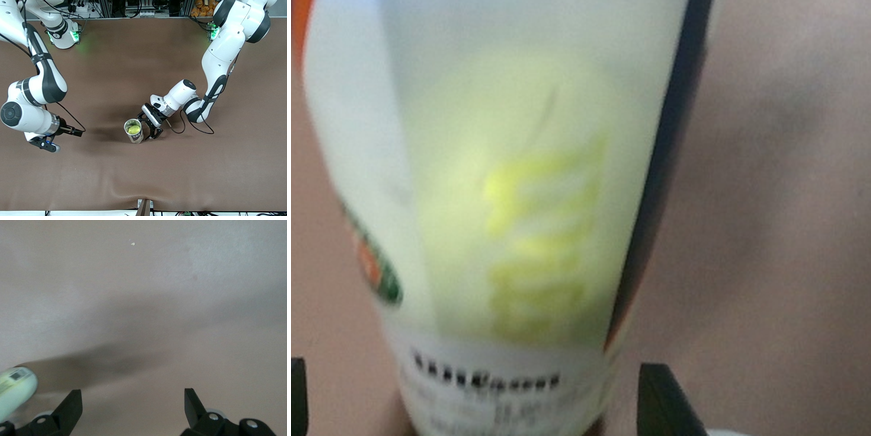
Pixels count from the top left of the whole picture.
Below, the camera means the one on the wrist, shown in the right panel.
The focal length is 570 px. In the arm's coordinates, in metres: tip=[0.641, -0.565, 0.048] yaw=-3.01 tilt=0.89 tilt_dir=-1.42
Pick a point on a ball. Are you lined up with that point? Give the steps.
Ball: at (528, 201)
Going straight down, the gripper lands at: (473, 397)
Error right in the image ≈ 0.017 m
Error up in the image ≈ -0.009 m, after correcting for the viewing angle (in raw pixels, the point is above the landing spot)
Image right, in the arm's axes = (cos(yaw), sin(yaw)) = (cos(-3.01), sin(-3.01)) = (-0.991, -0.131)
Image up, in the arm's axes = (-sin(yaw), cos(yaw)) = (0.131, -0.991)
Move = error right × image right + error up × image up = 0.017 × (-0.991, -0.131) + (-0.009) × (0.131, -0.991) = (-0.018, 0.007) m
New position = tip + move = (0.641, -0.565) + (-0.018, 0.007) = (0.623, -0.558) m
Length of the move = √((-0.018)² + 0.007²) = 0.019 m
Lined up (within 0.02 m)? 0.019 < 0.02, so yes
